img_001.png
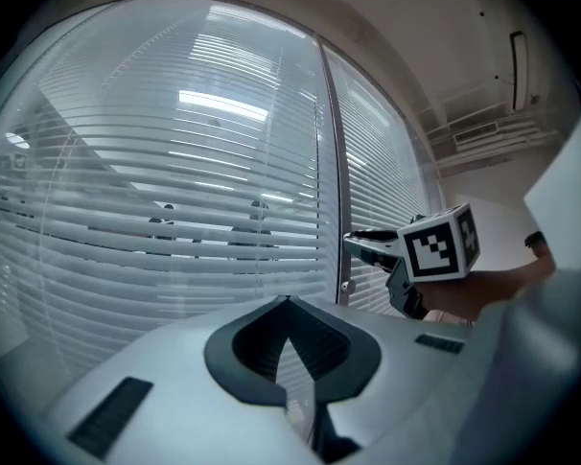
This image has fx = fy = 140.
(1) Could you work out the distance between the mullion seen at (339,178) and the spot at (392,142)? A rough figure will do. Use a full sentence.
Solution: The segment joining the mullion seen at (339,178) and the spot at (392,142) has a length of 56 centimeters.
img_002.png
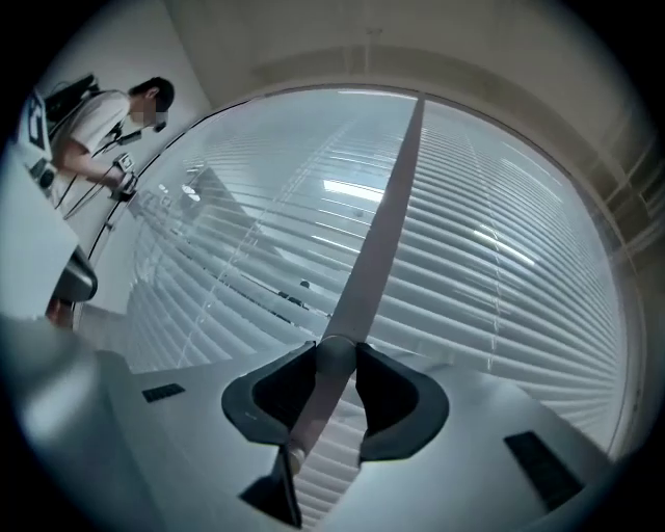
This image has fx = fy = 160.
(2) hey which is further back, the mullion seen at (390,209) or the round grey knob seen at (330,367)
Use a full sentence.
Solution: Checking the mullion seen at (390,209) against the round grey knob seen at (330,367), the farther from the camera turns out to be the mullion.
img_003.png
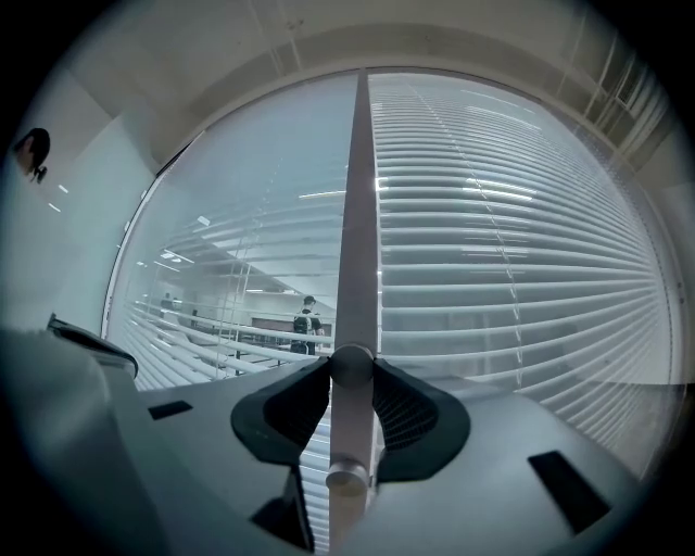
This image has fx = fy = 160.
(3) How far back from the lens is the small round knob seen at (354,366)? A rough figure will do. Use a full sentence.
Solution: The estimated depth of the small round knob seen at (354,366) from the camera is 11 centimeters.
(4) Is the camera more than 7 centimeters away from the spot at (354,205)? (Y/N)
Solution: Y
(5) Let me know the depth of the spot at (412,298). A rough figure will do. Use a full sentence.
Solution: From the lens, the spot at (412,298) is about 14 centimeters away.
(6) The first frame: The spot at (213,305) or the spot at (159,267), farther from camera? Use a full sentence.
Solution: Between the spot at (159,267) and the spot at (213,305), the one that lies farther from the camera is the spot at (213,305).
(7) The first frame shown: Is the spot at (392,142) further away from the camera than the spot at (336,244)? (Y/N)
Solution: Y
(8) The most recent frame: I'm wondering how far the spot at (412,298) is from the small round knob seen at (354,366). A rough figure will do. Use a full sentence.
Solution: The spot at (412,298) lies at a distance from the small round knob seen at (354,366) of about 8 centimeters.
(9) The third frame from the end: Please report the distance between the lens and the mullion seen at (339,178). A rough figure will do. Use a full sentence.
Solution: From where the picture was taken, the mullion seen at (339,178) is about 30 centimeters away.
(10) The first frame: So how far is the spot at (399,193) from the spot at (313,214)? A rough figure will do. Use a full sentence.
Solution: A string stretched from the spot at (399,193) to the spot at (313,214) would measure 48 centimeters.
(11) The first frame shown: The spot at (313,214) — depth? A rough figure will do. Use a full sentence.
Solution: Seen from the camera, the spot at (313,214) lies at a depth of 27 centimeters.
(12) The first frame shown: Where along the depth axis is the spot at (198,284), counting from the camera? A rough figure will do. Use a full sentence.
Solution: The camera sees the spot at (198,284) at a depth of 17 centimeters.
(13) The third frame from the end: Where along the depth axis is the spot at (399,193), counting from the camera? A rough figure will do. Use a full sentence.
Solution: Relative to the camera, the spot at (399,193) sits at a depth of 51 centimeters.
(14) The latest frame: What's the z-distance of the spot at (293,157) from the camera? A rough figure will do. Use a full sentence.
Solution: The z-distance from the camera to the spot at (293,157) is 25 centimeters.
